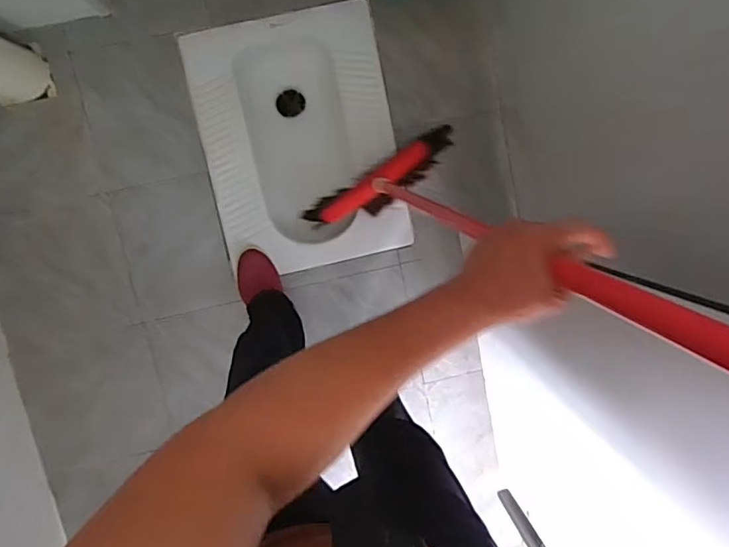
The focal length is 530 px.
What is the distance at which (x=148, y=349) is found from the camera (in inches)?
50.24

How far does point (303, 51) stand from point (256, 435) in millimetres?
1215

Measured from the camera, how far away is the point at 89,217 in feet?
3.940

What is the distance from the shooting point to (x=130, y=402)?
1.281 m

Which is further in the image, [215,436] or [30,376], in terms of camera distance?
[30,376]

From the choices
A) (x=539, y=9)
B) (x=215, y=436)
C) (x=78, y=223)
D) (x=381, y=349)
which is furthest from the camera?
(x=78, y=223)

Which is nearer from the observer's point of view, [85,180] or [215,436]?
[215,436]

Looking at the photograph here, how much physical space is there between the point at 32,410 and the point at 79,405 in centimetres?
11.6

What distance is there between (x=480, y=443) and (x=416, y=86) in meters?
0.925

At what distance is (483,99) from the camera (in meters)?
1.245

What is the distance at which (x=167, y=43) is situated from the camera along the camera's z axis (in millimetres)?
1150

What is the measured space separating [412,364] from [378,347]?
30 millimetres

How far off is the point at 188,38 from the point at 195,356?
0.740 meters

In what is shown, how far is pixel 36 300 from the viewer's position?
1.202 metres

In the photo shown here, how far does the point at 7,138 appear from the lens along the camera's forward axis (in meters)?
1.159

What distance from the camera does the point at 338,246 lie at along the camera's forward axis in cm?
127.3

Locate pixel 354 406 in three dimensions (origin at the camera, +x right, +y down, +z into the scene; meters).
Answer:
(-0.007, 0.094, 0.386)

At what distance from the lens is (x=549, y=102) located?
1119mm

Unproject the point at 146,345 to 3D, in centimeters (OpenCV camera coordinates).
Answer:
(-52.3, 17.0, 127.4)

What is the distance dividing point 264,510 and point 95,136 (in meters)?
1.132

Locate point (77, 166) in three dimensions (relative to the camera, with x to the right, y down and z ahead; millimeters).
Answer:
(-665, -248, 1202)

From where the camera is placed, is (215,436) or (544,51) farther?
(544,51)

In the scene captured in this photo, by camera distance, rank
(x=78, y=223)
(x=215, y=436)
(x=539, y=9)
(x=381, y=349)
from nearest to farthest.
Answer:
(x=215, y=436) < (x=381, y=349) < (x=539, y=9) < (x=78, y=223)
